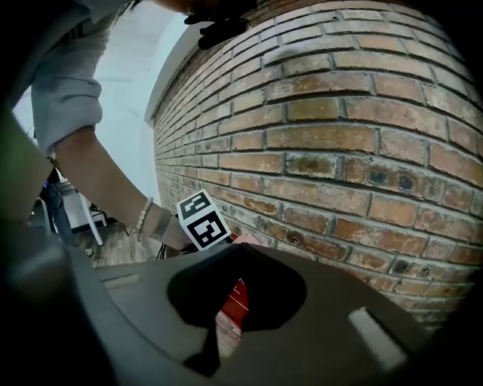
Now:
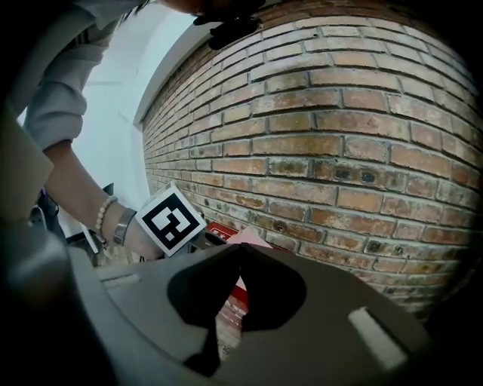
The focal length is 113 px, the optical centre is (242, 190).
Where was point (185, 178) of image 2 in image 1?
[190, 175]
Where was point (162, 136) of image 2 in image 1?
[170, 131]
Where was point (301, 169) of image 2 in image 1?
[327, 168]
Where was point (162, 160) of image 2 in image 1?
[170, 156]
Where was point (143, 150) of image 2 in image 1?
[153, 146]
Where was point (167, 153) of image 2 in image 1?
[174, 148]
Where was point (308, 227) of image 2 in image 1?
[330, 241]
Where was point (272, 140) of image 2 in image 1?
[290, 131]
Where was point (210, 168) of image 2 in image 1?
[217, 164]
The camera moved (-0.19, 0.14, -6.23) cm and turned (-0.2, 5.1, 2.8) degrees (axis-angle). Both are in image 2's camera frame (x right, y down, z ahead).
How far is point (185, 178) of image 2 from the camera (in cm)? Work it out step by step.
Match in image 1: (190, 175)
Lens distortion: small
Without the rotation = (190, 175) rotated by (0.2, -5.1, -2.8) degrees = (177, 177)
Disparity in x = 177 - 185 = -8 px, too small to triangulate
Estimated depth ≈ 62.0 cm
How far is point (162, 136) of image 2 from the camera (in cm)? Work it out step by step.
Match in image 1: (170, 131)
Lens distortion: too large to triangulate
Estimated depth ≈ 73.2 cm
